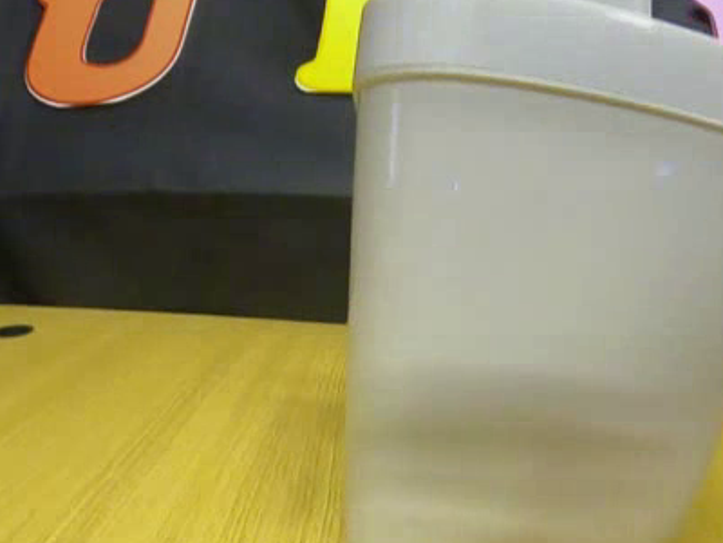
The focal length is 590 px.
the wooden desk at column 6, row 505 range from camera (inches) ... 10.0
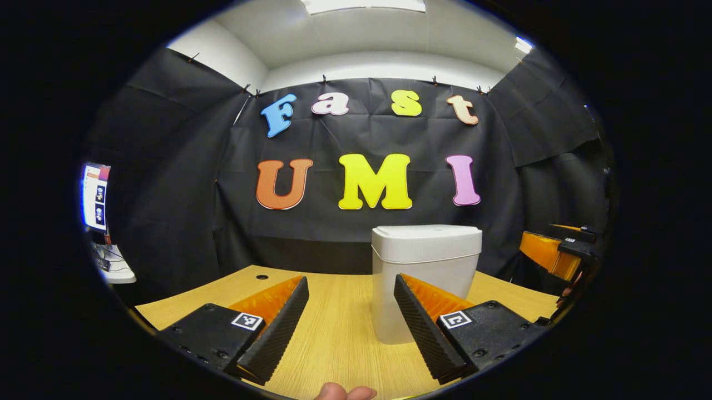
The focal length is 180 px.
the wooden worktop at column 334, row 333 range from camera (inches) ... 11.7
